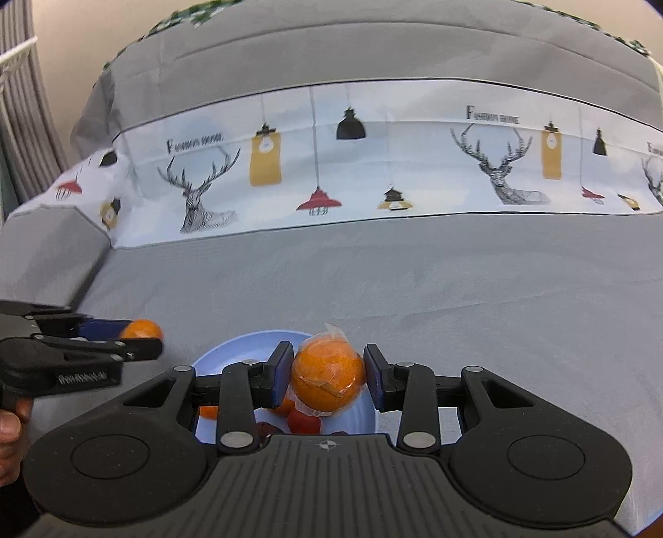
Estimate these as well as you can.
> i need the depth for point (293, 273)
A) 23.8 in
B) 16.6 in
B)
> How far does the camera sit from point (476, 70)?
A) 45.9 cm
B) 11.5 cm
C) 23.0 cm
A)
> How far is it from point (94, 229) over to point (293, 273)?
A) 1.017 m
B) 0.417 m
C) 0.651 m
B)
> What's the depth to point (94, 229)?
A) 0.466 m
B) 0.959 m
A)
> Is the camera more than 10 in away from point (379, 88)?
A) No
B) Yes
B)
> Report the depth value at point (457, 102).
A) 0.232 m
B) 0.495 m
B)
